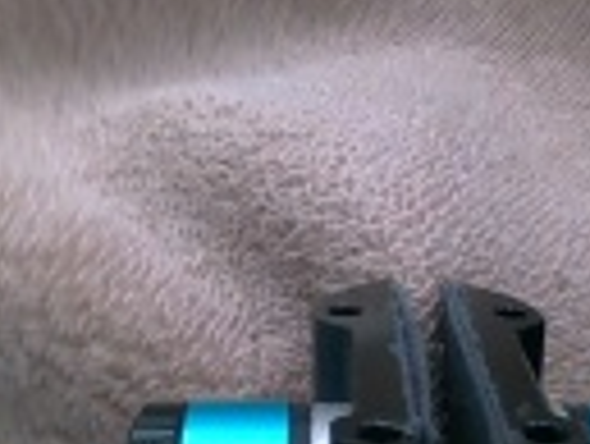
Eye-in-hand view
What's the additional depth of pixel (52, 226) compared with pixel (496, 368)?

1.1 inches

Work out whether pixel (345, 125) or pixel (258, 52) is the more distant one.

pixel (258, 52)

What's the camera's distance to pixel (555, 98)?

6.4 inches

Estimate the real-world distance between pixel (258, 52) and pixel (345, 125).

1.5 inches

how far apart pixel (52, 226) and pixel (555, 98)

3.4 inches

